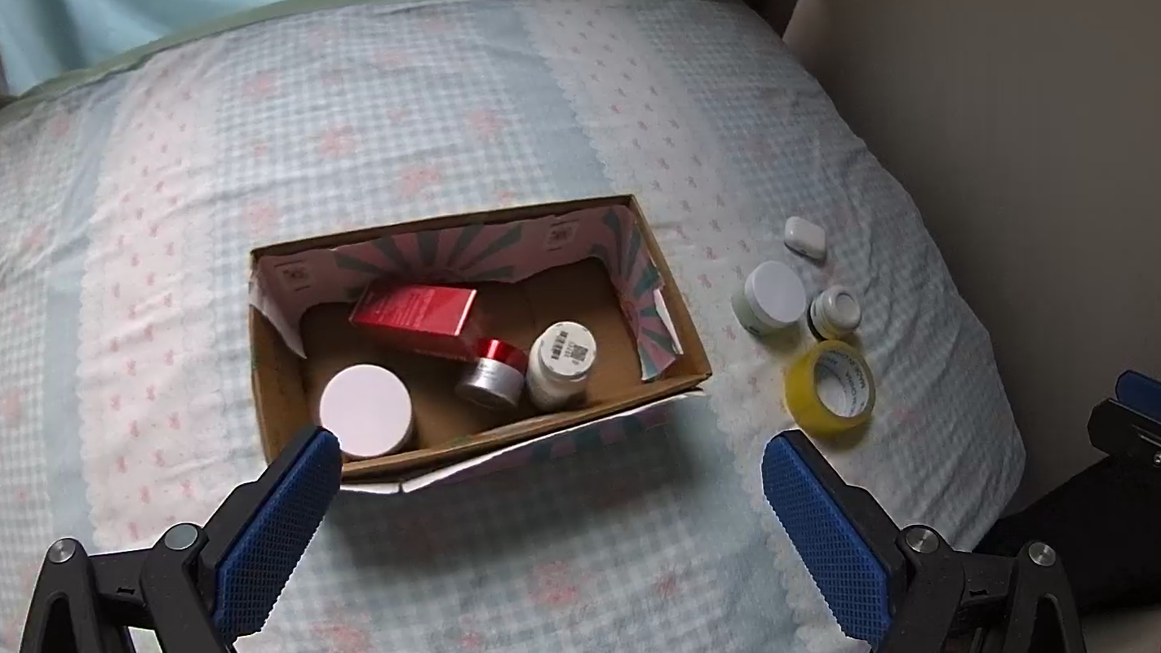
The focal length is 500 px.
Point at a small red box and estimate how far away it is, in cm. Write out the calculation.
Location: (420, 317)
Edge pixels: (411, 351), (420, 285)
Apparent span = √((420 - 411)² + (351 - 285)²) = 67 px
Real span ≈ 5.5 cm
Depth = focal length · real span / apparent span = 500 · 5.5 / 67 = 41.0 cm
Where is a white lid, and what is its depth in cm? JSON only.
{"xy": [365, 406], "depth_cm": 35.3}
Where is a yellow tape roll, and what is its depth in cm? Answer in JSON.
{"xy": [828, 384], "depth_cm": 47.4}
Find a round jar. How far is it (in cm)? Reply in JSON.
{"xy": [564, 351], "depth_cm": 35.2}
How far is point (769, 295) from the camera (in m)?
0.483
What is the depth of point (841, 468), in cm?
42.8
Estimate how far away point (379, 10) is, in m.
0.632
